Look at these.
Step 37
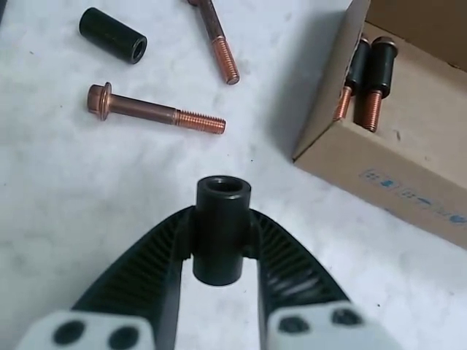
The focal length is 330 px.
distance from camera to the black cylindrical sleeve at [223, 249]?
~12.1 centimetres

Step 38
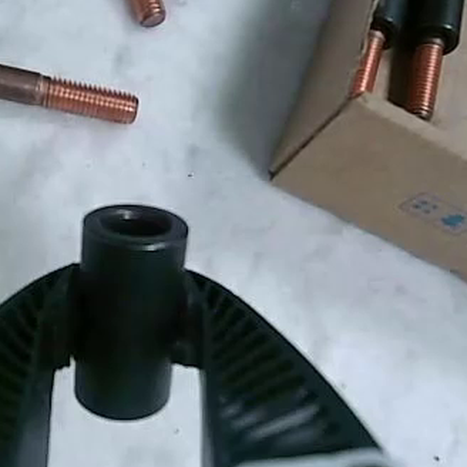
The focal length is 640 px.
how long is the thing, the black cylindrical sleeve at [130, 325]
~4.2 centimetres

